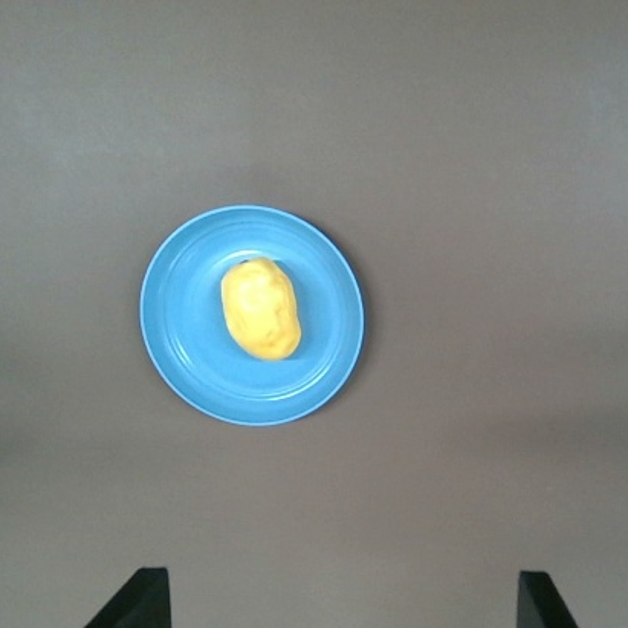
Question: What distance separates the yellow potato at pixel (257, 289) from the camera (m)? No need to be exact. Answer in a sentence.
Answer: The depth of the yellow potato at pixel (257, 289) is 0.49 metres.

Question: The yellow potato at pixel (257, 289): left or right of the hand? Answer in a sentence.
Answer: From the hand's current position, the yellow potato at pixel (257, 289) is to the left.

Question: which way to nudge the arm for the blue plate at pixel (237, 388), left or right
Answer in a sentence.
Answer: In the photo, the blue plate at pixel (237, 388) is found to the left of the gripper.

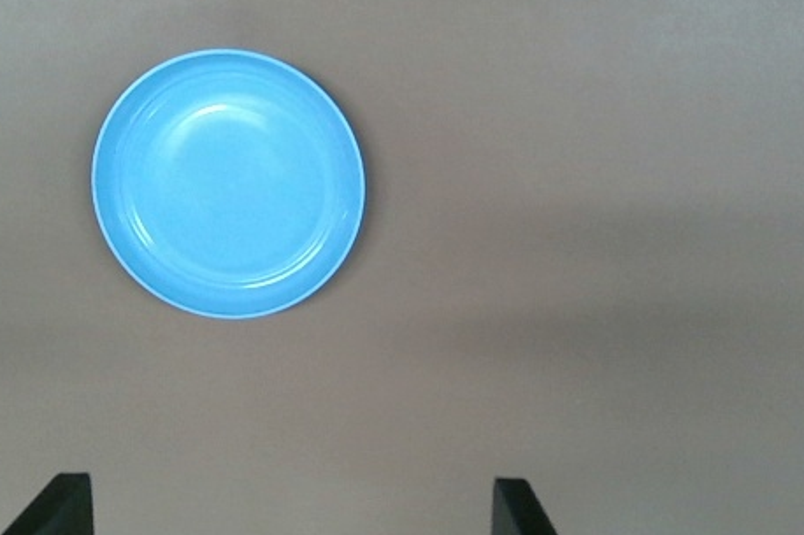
Question: What distance separates the blue plate at pixel (227, 162) from the camera (m)? No need to be exact. Answer in a sentence.
Answer: The depth of the blue plate at pixel (227, 162) is 0.51 metres.

Question: The blue plate at pixel (227, 162): left or right of the hand? Answer in a sentence.
Answer: From the hand's current position, the blue plate at pixel (227, 162) is to the left.

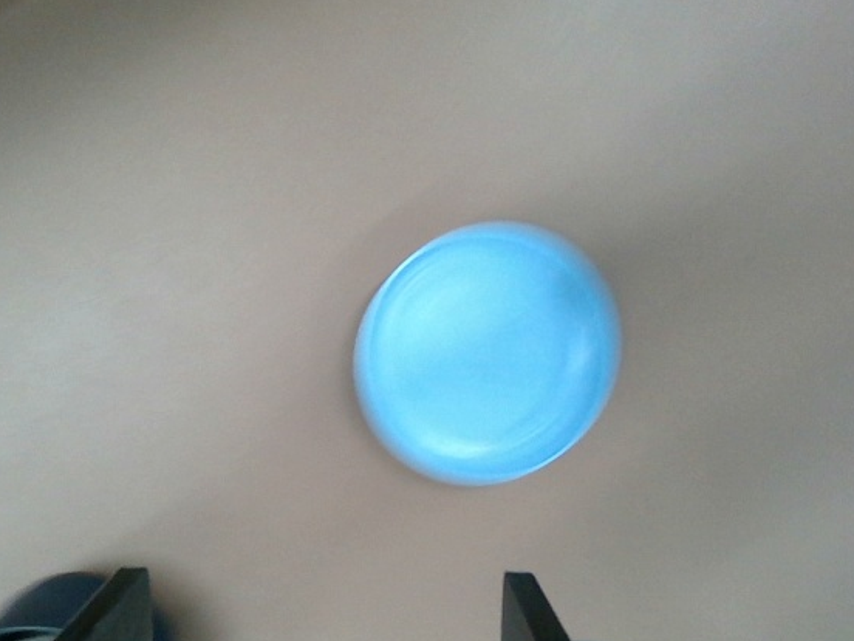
Question: What distance separates the blue plate at pixel (488, 339) from the camera (m)? No need to be exact. Answer in a sentence.
Answer: The depth of the blue plate at pixel (488, 339) is 0.47 metres.

Question: The blue plate at pixel (488, 339): left or right of the hand? Answer in a sentence.
Answer: From the hand's current position, the blue plate at pixel (488, 339) is to the right.

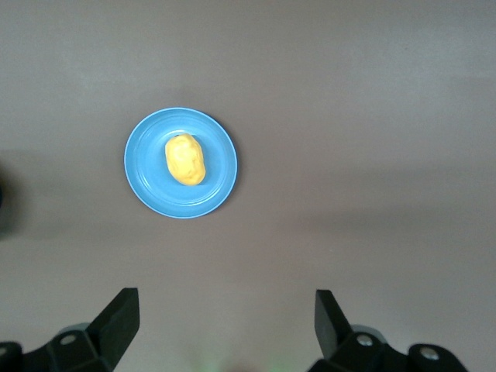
Question: What distance separates the blue plate at pixel (173, 199) from the camera (m)? No need to be exact. Answer in a sentence.
Answer: The depth of the blue plate at pixel (173, 199) is 0.56 metres.

Question: The yellow potato at pixel (183, 149): left or right of the hand? Answer in a sentence.
Answer: From the hand's current position, the yellow potato at pixel (183, 149) is to the left.

